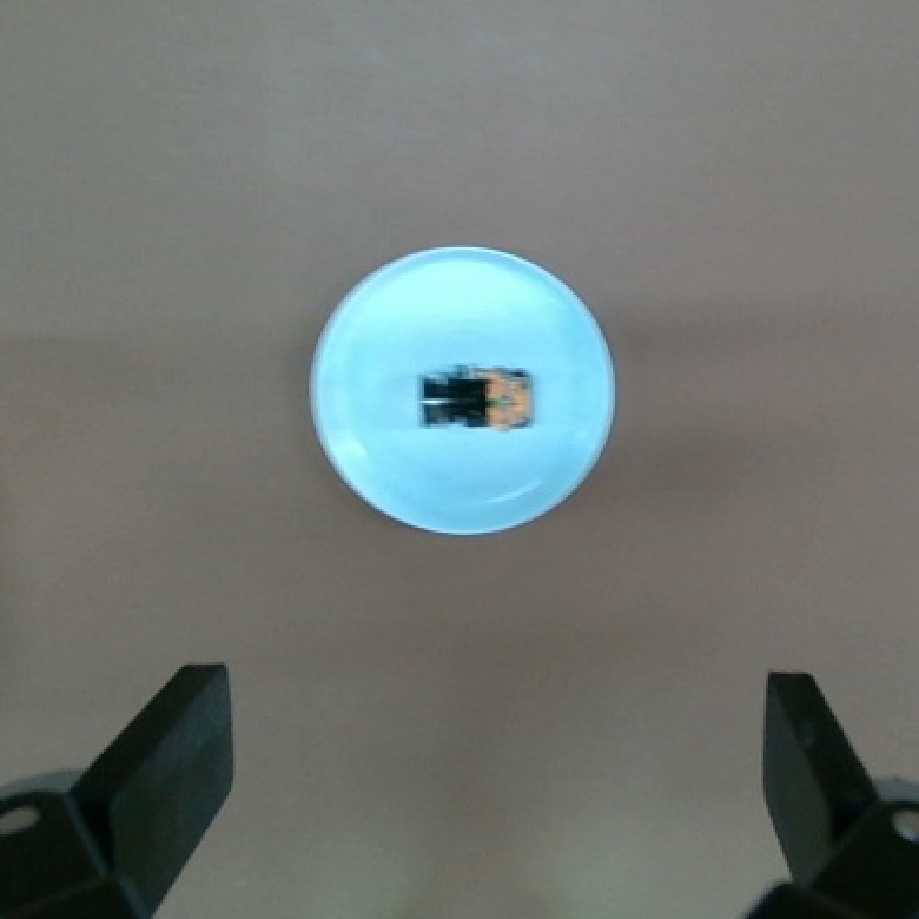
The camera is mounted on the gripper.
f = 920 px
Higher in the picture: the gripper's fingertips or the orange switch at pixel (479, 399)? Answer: the orange switch at pixel (479, 399)
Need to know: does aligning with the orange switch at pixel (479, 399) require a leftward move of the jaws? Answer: yes
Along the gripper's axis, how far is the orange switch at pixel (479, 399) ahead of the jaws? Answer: 40.4 cm
